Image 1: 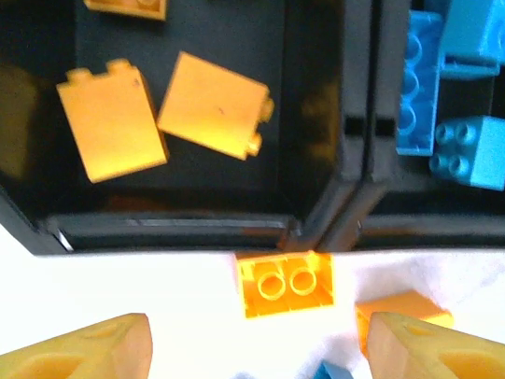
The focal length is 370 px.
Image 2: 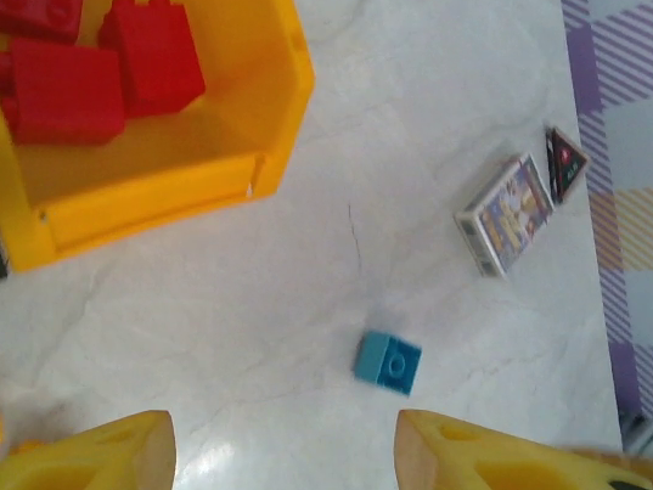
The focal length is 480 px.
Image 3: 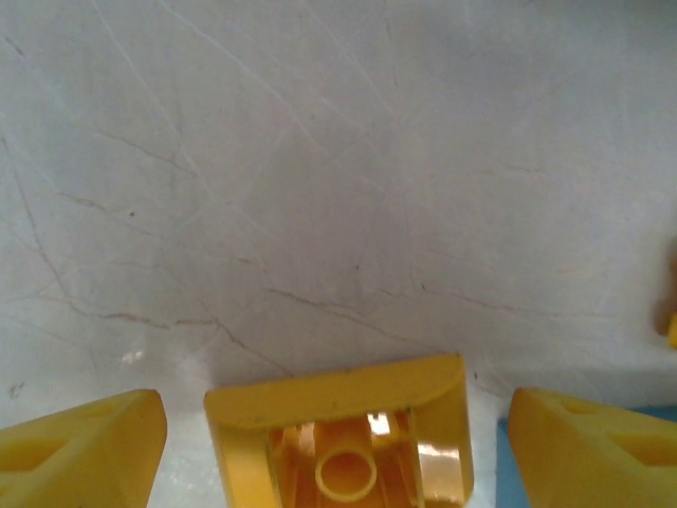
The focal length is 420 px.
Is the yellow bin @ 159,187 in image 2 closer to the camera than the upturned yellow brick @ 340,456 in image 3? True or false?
false

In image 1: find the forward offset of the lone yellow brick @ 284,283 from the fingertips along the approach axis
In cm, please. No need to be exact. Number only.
8

